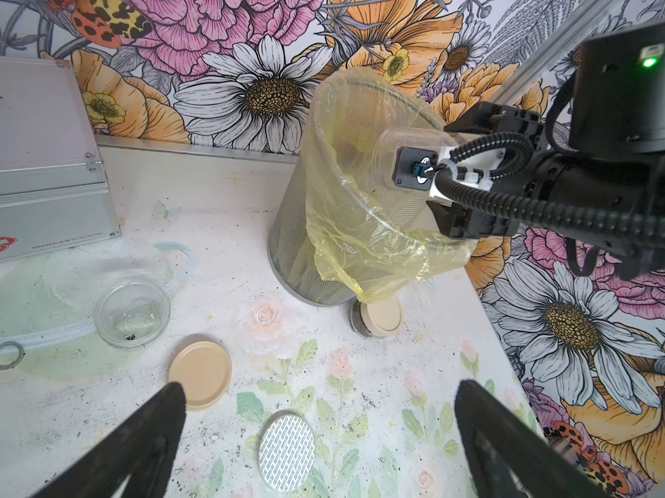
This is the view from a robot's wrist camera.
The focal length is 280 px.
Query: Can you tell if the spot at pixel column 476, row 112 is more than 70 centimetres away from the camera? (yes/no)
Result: no
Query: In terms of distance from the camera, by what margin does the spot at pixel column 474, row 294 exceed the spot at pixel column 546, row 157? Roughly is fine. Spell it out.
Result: fifty-one centimetres
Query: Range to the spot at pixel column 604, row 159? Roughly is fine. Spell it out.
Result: eighteen centimetres
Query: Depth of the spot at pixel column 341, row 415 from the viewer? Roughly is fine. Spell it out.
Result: forty-five centimetres
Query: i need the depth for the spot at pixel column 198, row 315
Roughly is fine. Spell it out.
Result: forty-two centimetres
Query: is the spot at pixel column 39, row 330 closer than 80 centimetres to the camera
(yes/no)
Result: yes
